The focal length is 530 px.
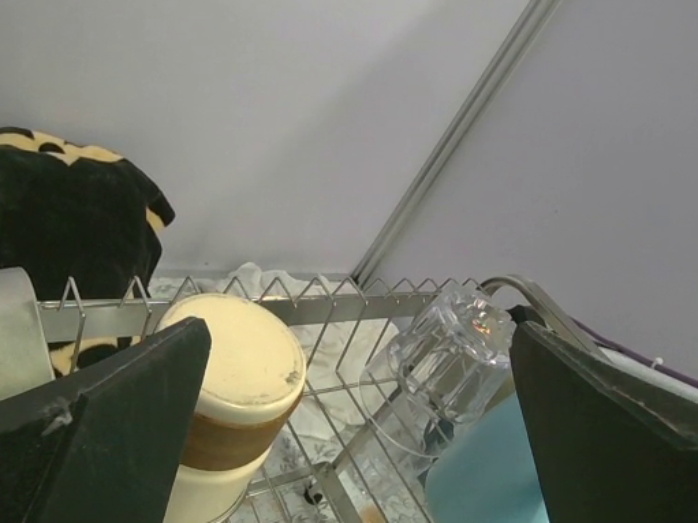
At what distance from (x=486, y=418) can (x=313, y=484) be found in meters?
0.45

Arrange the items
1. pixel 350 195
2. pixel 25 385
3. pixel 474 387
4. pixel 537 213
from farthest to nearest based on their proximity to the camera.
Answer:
pixel 350 195, pixel 537 213, pixel 474 387, pixel 25 385

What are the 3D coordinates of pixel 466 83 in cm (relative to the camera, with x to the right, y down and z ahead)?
(21.0, -31.7, 94.1)

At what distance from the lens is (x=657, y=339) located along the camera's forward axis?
2.405 feet

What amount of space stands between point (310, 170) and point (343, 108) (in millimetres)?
119

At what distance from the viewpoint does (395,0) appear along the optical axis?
757 mm

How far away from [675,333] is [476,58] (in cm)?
54.5

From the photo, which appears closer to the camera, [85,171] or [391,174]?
[85,171]

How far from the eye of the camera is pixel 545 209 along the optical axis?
0.87 metres

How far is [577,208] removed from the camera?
2.716 feet

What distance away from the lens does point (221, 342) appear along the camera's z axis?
0.706 ft

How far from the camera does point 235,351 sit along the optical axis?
8.43 inches

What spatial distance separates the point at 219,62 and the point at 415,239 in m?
0.54

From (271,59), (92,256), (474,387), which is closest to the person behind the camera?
(474,387)

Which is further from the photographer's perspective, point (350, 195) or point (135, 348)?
point (350, 195)

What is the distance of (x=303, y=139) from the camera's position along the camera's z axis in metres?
0.85

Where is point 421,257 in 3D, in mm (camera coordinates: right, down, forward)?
(146, -8, 1068)

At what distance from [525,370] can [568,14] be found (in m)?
0.89

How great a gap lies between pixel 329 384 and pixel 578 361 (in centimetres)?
70.7

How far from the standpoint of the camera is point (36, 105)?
0.62 m

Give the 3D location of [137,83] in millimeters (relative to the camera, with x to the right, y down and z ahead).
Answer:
(-261, -219, 662)

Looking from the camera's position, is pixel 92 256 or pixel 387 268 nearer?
pixel 92 256

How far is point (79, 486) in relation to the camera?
0.09 meters
